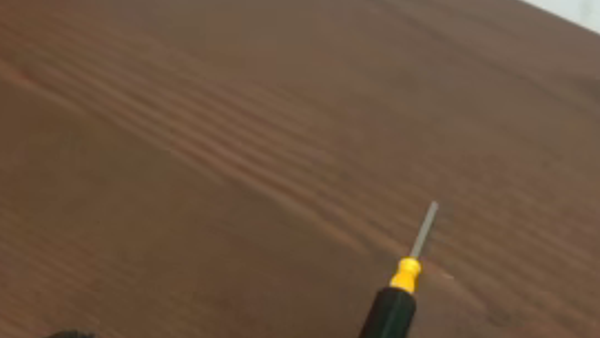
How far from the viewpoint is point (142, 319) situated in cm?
30.2

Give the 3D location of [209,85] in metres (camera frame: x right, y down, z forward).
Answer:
(-0.049, -0.048, 0.426)

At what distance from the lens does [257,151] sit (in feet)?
1.28

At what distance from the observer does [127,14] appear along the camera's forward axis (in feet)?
1.54

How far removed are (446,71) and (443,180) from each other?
0.12m

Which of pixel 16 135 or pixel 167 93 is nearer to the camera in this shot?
pixel 16 135

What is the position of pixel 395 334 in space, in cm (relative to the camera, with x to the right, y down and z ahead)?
(3.8, 6.6, 28.8)

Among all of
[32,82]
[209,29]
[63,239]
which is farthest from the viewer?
[209,29]

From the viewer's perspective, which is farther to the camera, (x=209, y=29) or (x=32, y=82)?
(x=209, y=29)

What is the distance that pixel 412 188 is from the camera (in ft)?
1.25

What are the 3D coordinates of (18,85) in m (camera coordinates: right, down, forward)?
(-0.139, -0.044, 0.403)

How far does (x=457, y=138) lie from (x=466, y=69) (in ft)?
0.27

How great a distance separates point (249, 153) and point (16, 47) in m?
0.14

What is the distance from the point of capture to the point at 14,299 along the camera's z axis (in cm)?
30.2

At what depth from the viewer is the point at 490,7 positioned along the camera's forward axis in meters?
0.57

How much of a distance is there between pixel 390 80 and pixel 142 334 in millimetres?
234

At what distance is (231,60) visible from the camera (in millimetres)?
450

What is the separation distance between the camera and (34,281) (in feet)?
1.01

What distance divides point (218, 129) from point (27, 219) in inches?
4.08

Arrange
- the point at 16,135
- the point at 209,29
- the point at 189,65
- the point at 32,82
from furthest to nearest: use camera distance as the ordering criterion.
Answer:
the point at 209,29 > the point at 189,65 > the point at 32,82 > the point at 16,135

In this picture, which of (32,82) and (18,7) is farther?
(18,7)

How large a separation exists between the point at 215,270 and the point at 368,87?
0.18 metres

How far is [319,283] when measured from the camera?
12.81 inches
